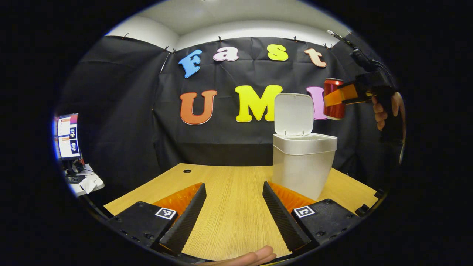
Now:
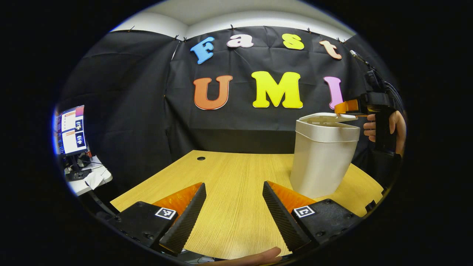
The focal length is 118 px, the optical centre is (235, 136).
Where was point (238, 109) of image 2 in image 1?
[222, 123]
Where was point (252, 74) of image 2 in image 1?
[236, 89]
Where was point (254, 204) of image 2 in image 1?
[237, 212]
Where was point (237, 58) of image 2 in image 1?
[222, 72]
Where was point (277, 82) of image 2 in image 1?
[259, 96]
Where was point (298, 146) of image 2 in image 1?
[276, 158]
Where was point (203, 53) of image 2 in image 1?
[190, 66]
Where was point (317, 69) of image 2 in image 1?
[300, 80]
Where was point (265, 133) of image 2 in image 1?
[248, 146]
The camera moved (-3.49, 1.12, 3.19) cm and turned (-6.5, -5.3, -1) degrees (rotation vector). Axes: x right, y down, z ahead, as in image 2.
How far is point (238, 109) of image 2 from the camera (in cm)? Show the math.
Match in image 1: (222, 123)
Lens distortion: small
Without the rotation = (222, 123) rotated by (6.5, 5.3, 1) degrees = (233, 109)
Shift in x = 233 − 238 = -5 px, too small to triangulate
Depth ≈ 75.3 cm
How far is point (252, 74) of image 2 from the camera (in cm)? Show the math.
Match in image 1: (236, 89)
Lens distortion: too large to triangulate
Depth ≈ 70.5 cm
